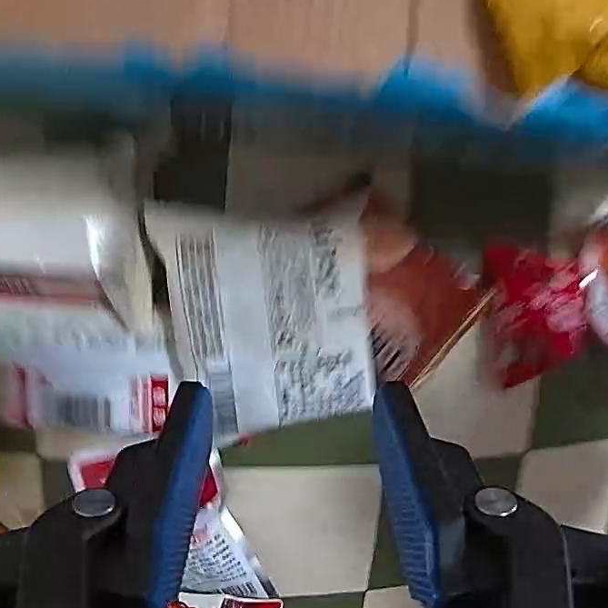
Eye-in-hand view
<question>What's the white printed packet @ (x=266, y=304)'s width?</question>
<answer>Roughly 8.0cm</answer>
